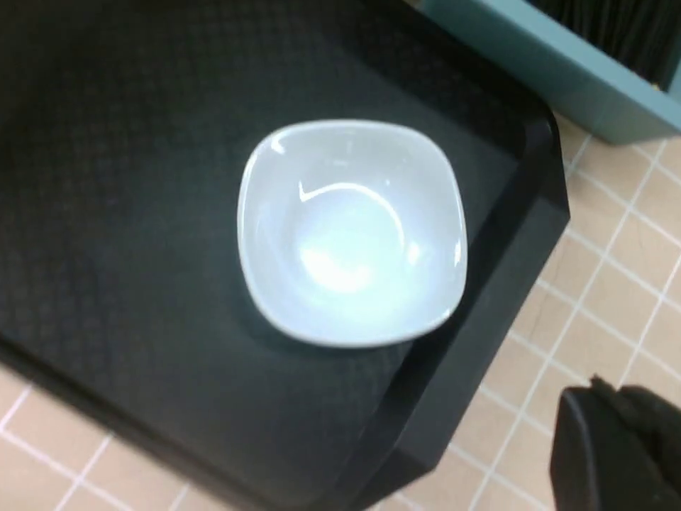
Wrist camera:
- Of pixel (218, 480) and pixel (412, 81), which is a longer way from the camera?
- Pixel (412, 81).
- Checking: how far is pixel (379, 485) from my camera right now?
- 13.5 in.
- Report the depth value at pixel (406, 42).
- 16.5 in.
